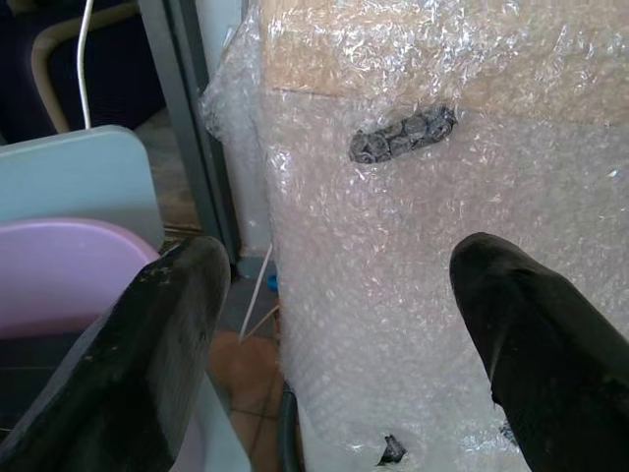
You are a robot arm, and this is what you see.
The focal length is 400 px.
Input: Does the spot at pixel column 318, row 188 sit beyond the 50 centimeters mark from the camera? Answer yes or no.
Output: No
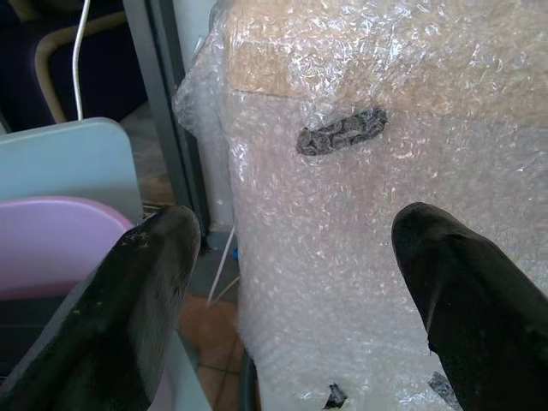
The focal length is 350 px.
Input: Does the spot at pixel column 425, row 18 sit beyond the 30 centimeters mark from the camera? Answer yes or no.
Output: No
